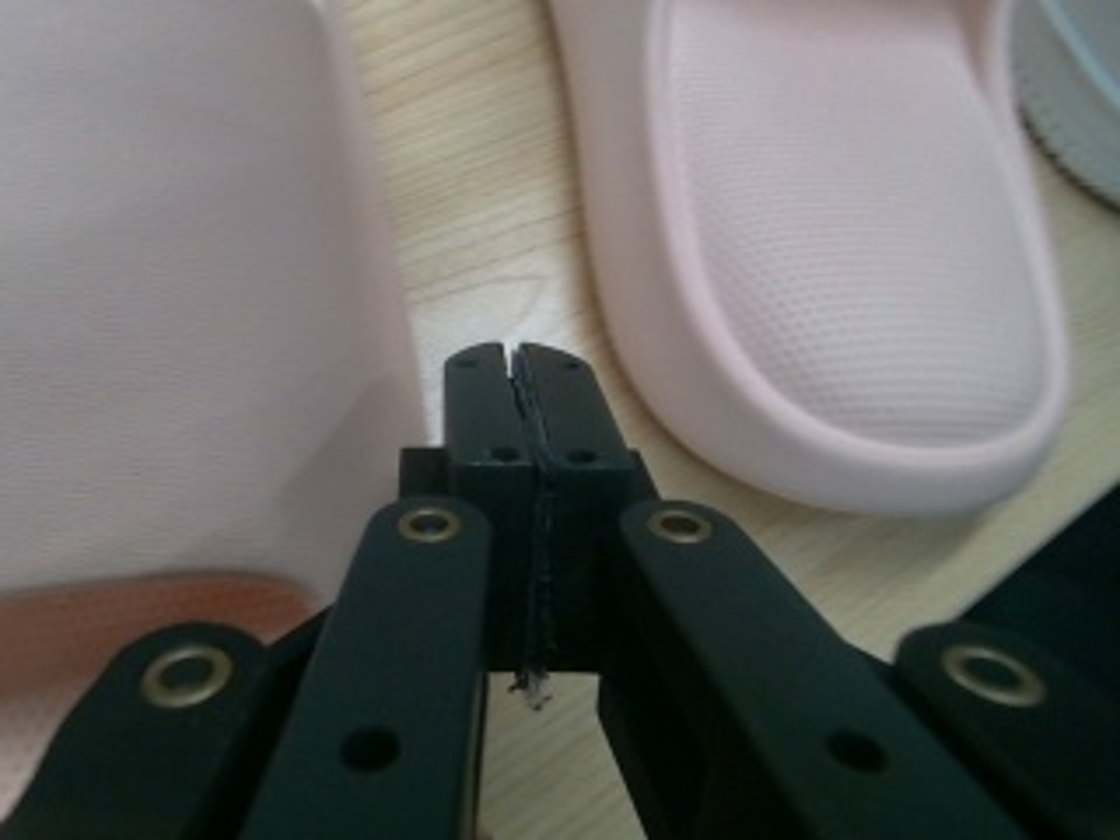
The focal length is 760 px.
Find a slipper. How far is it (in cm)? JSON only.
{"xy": [831, 288], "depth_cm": 13.2}
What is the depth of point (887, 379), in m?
0.128
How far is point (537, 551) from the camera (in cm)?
8.4
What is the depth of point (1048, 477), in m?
0.160
